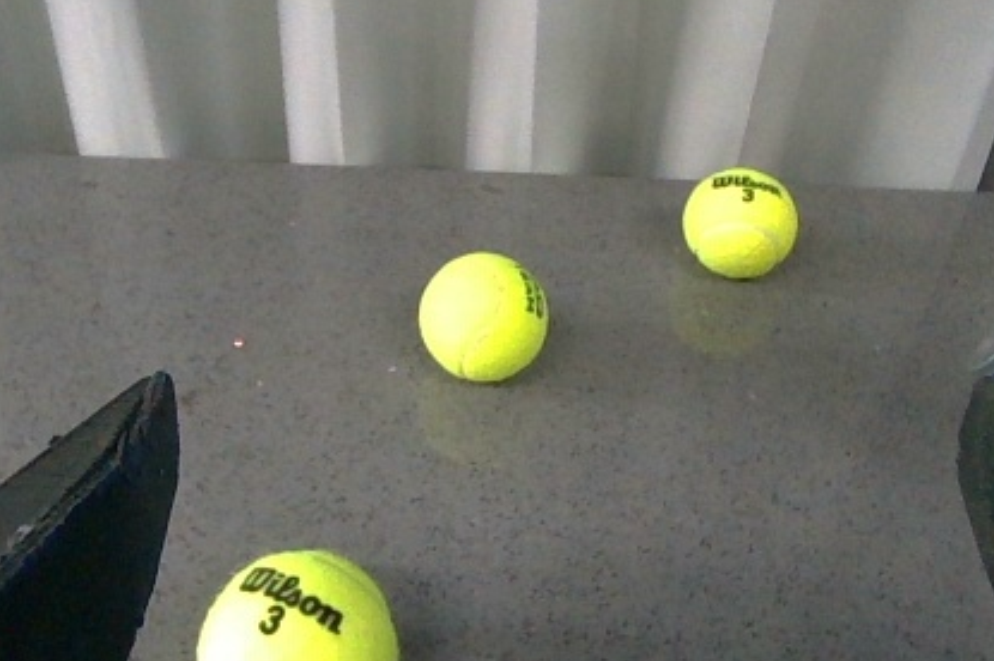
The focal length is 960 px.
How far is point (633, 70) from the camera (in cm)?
68.2
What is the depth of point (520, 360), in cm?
48.6
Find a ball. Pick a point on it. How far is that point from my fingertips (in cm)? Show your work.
Where the fingertips would meet: at (557, 417), depth ≈ 10.2 cm
Ball: at (295, 643), depth ≈ 30.4 cm
Ahead = object depth - fingertip depth = 30.4 - 10.2 = 20.2 cm
Right of the fingertips ≈ -6.6 cm
Down from the fingertips ≈ 11.5 cm
Total distance = sqrt(ahead^2 + right^2 + down^2) = sqrt(20.2^2 + (-6.6)^2 + 11.5^2) = 24.2 cm
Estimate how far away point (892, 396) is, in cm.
51.8
